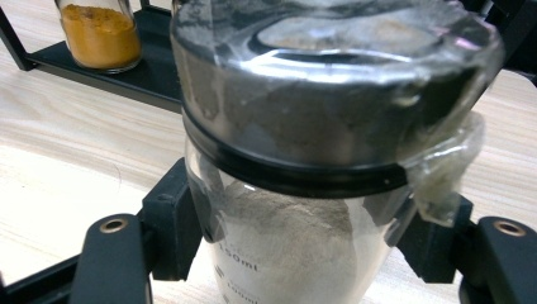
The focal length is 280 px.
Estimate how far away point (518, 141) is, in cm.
28.2
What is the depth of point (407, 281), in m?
0.166
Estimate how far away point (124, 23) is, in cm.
25.7
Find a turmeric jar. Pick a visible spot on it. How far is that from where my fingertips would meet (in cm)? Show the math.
Where the fingertips would meet: pixel (289, 167), depth ~ 11.2 cm
Turmeric jar: pixel (98, 20), depth ~ 24.1 cm
Forward = object depth - fingertip depth = 24.1 - 11.2 = 12.9 cm
Right of the fingertips ~ -15.9 cm
Down from the fingertips ~ -12.2 cm
Distance = sqrt(forward**2 + right**2 + down**2) = sqrt(12.9**2 + (-15.9)**2 + (-12.2)**2) = 23.8 cm
